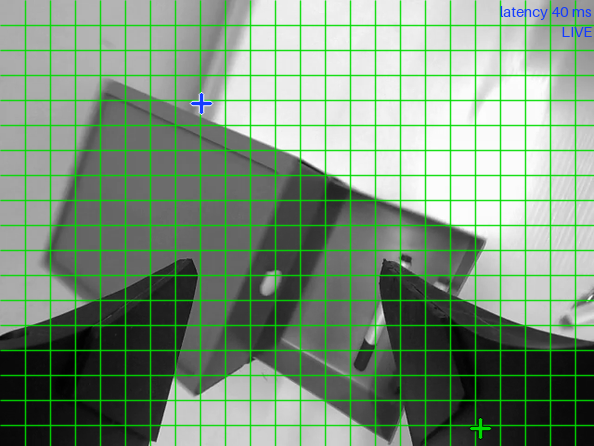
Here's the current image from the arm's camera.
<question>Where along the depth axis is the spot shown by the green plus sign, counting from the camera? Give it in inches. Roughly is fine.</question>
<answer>Roughly 3 inches.</answer>
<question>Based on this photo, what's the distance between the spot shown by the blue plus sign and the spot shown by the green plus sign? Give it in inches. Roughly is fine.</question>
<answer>Roughly 22 inches.</answer>
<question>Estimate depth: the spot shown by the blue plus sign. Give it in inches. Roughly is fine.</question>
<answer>Roughly 22 inches.</answer>
